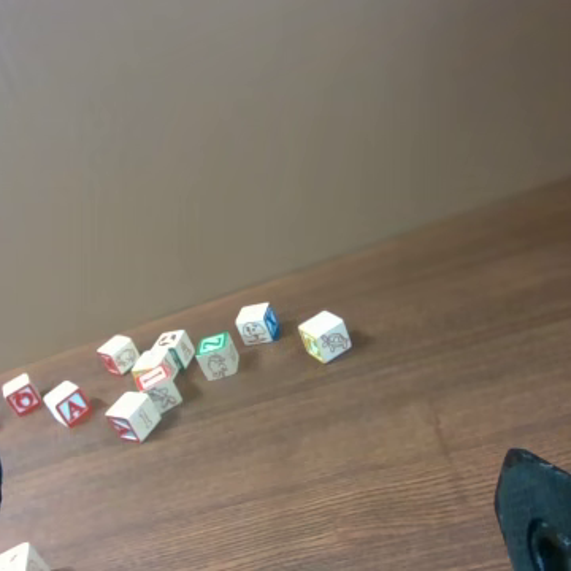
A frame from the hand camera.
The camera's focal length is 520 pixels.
How far away along the pointing direction is the small whitish wooden letter cube at x=322, y=330 from the gripper fingertips?
31.6 centimeters or so.
State whether the small whitish wooden letter cube at x=322, y=330 appears left or right of the gripper.
Right, that's it.
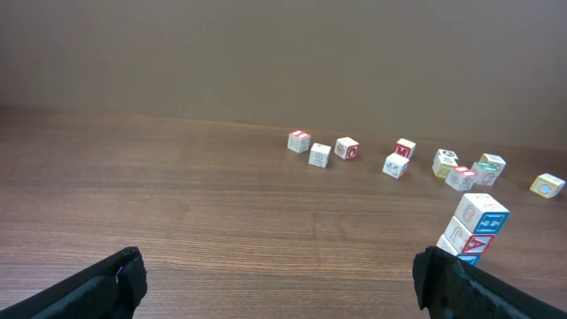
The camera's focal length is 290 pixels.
How far away along the pointing direction is the small whitish wooden letter cube at x=299, y=138 from the gripper fingertips?
41.7 centimeters or so.
State whether the small whitish wooden letter cube at x=299, y=138 appears left or right of the gripper.
Right, that's it.
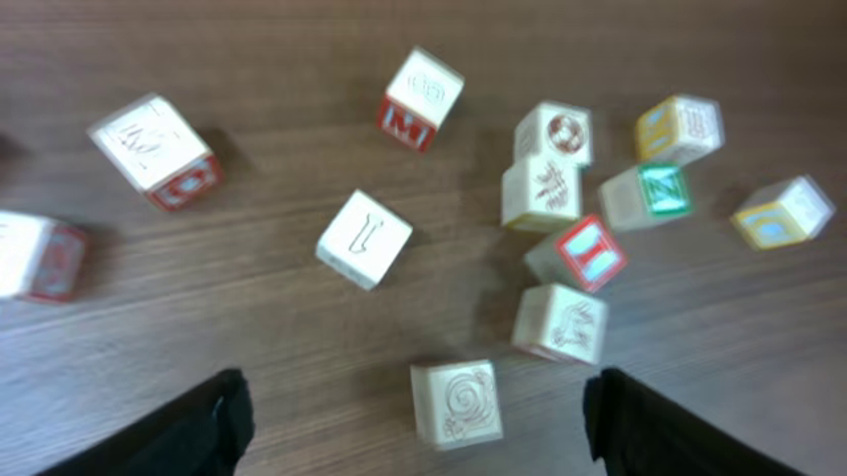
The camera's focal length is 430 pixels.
How far away along the pointing direction is the small whitish wooden letter cube at x=454, y=389 from the gripper fingertips?
6.5 centimeters or so.
State whether the small whitish wooden letter cube at x=454, y=389 appears left or right of the gripper.
Right, that's it.
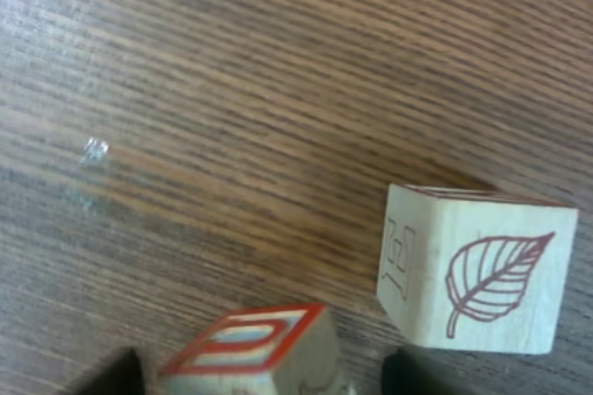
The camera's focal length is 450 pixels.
State whether the small whitish wooden letter cube at x=478, y=244 appears left or right of the gripper.
Right, that's it.
